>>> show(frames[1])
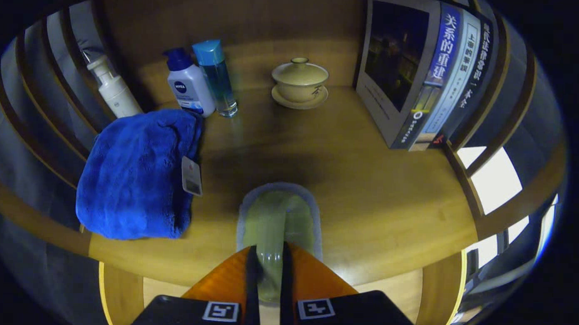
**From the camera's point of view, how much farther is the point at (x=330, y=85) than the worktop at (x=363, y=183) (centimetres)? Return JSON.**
{"answer_cm": 14.0}

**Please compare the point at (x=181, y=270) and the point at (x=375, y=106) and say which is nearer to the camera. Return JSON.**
{"answer": "point at (x=181, y=270)"}

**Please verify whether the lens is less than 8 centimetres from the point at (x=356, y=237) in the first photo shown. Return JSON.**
{"answer": false}

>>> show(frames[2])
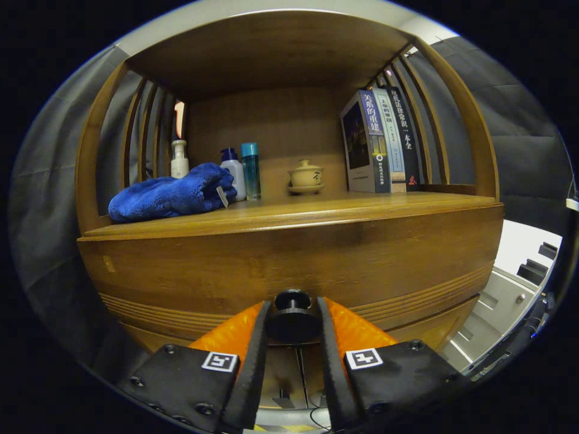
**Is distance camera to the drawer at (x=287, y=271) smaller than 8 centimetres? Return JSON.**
{"answer": false}

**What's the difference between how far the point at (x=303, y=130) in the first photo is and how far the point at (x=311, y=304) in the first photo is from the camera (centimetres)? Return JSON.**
{"answer_cm": 24.0}

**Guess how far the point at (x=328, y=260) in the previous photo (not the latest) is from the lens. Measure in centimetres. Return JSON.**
{"answer_cm": 18.3}

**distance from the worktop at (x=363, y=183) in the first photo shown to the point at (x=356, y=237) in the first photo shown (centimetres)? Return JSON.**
{"answer_cm": 7.7}

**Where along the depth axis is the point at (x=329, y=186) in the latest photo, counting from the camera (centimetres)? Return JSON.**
{"answer_cm": 52.9}

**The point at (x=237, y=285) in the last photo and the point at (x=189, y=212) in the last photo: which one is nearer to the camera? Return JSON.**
{"answer": "point at (x=237, y=285) in the last photo"}

